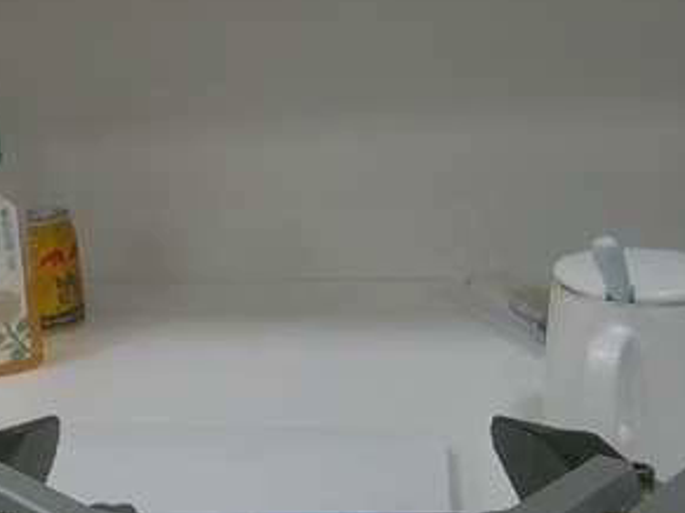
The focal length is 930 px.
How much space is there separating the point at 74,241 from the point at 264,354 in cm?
18.4

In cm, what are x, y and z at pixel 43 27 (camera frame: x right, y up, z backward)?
(-26.4, 20.3, -78.6)

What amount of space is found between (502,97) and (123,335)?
13.93 inches

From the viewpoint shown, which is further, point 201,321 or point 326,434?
point 201,321

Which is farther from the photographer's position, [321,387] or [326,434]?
[321,387]

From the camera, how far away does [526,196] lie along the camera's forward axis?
77.5 centimetres

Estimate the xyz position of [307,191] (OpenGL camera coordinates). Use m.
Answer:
(-0.032, 0.056, -0.797)

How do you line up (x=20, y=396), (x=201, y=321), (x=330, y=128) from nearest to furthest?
(x=20, y=396) → (x=201, y=321) → (x=330, y=128)

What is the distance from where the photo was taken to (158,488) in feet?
1.46

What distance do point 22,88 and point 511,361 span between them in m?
0.49

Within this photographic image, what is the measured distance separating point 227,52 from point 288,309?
0.733 ft

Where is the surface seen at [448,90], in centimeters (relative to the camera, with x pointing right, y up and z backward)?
(8.4, 13.5, -75.9)

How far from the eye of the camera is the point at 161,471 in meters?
0.46

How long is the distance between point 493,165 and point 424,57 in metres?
0.10

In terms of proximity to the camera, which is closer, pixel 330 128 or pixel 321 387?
pixel 321 387

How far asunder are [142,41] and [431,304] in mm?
330

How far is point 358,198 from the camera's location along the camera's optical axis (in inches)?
31.20

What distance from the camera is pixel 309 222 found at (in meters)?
0.80

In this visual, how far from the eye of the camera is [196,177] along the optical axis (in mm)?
807

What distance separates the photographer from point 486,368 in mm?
612

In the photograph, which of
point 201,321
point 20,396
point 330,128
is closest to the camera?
point 20,396

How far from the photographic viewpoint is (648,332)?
0.45 meters

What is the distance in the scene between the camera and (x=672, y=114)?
2.444 feet
